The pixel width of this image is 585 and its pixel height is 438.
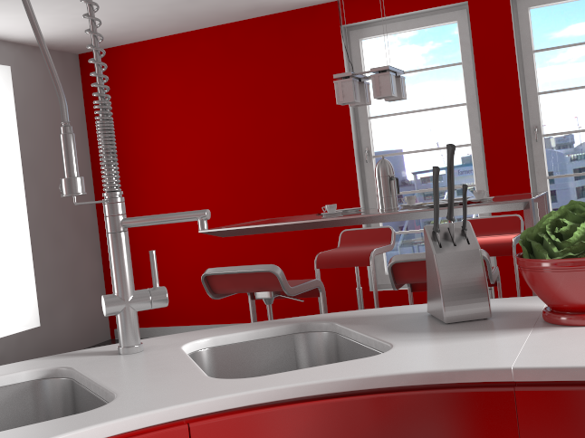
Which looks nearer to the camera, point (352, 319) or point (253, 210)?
point (352, 319)

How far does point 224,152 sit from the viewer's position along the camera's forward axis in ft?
22.1

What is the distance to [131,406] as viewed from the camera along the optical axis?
1132 mm

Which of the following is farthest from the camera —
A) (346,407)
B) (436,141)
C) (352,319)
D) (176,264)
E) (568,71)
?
(176,264)

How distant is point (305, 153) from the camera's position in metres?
6.46

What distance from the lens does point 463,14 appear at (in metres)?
6.00

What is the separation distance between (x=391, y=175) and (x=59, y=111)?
12.5 feet

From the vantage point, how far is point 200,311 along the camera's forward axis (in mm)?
6941

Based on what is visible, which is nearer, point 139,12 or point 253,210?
point 139,12

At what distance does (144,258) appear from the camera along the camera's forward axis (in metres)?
7.12

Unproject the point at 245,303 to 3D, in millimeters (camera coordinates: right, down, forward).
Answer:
(-392, 710, 6768)

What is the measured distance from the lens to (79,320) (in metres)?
6.94

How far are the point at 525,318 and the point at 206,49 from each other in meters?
5.65

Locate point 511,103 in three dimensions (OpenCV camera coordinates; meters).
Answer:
(1.59, -0.84, 5.81)

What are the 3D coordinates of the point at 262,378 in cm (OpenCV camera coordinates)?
(-5, 24, 121)

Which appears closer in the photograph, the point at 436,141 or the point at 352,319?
the point at 352,319

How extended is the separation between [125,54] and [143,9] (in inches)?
48.9

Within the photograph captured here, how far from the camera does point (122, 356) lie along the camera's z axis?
1528 millimetres

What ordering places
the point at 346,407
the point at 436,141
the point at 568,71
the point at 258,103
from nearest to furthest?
1. the point at 346,407
2. the point at 568,71
3. the point at 436,141
4. the point at 258,103

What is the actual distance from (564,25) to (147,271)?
13.1 ft

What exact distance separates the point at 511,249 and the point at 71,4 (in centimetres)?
336

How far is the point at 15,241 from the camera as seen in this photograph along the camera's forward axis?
21.4ft

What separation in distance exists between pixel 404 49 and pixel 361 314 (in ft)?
15.8
